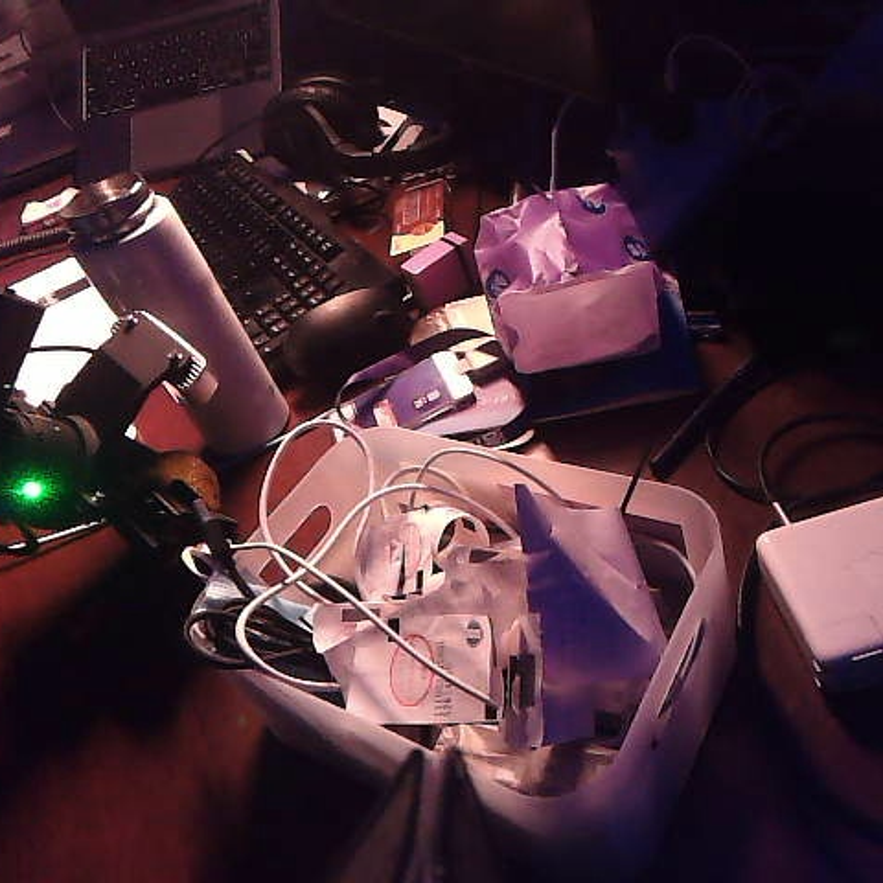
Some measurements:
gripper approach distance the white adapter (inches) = 9
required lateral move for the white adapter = right
